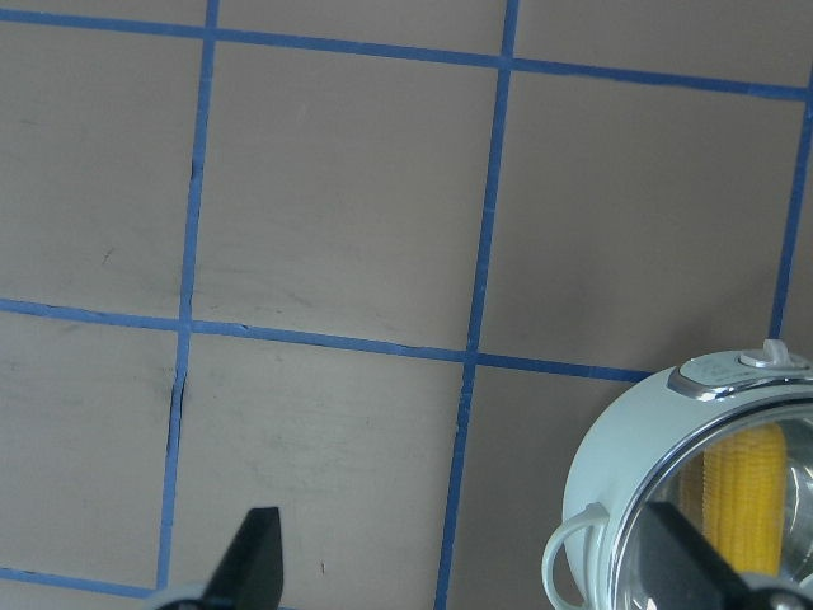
In camera coordinates, the long yellow corn cob near (743, 467) has a depth of 15 inches.
Measured left/right from the fingertips, the long yellow corn cob near (743, 467) sits 8 inches right.
